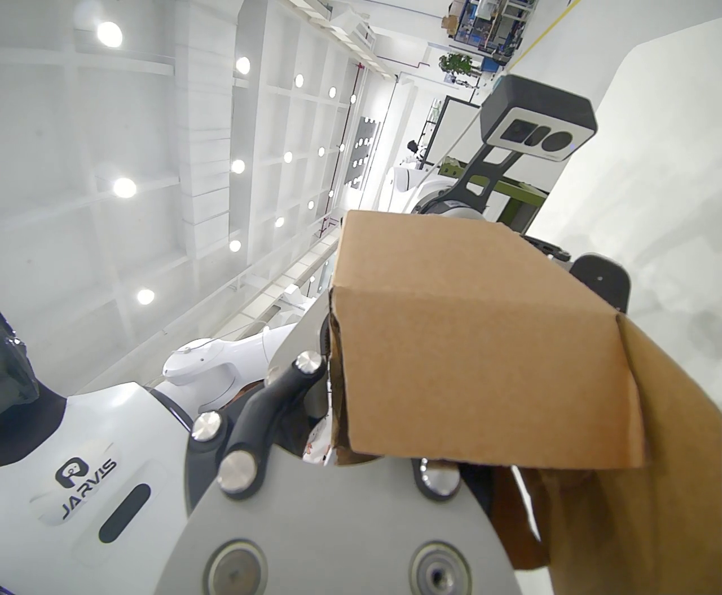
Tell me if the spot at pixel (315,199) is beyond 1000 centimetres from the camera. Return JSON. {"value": false}
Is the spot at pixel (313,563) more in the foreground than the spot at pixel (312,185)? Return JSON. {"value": true}
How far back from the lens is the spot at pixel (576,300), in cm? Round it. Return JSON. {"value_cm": 7}
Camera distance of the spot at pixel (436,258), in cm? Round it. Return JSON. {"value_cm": 9}
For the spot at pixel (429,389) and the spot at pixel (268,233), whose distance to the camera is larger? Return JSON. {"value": "spot at pixel (268,233)"}
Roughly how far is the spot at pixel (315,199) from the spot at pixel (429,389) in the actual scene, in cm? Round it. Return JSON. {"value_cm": 691}
